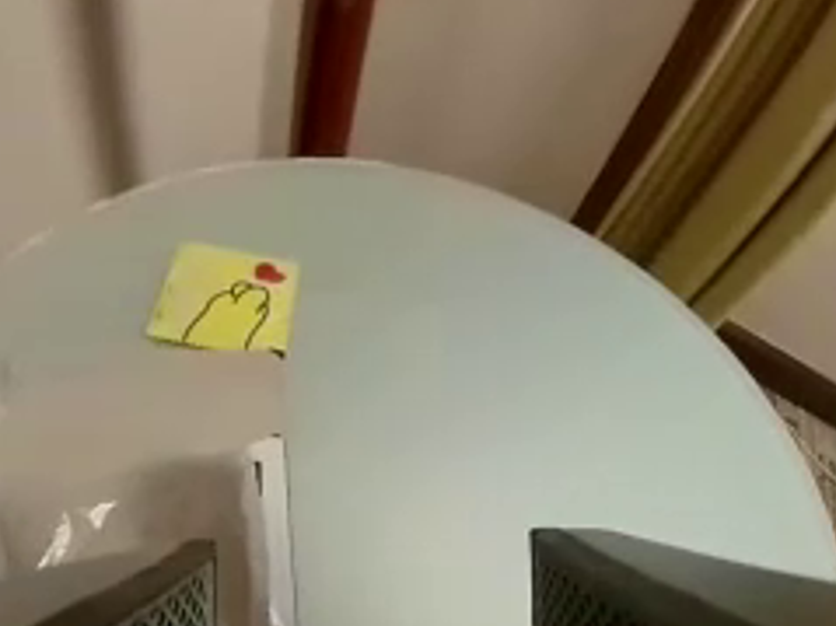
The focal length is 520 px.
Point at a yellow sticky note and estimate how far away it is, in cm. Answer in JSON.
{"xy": [222, 306], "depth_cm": 25.5}
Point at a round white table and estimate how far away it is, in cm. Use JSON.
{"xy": [491, 407], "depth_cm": 25.4}
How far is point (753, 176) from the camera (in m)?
0.619
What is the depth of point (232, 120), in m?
0.884
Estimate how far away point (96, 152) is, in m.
0.622
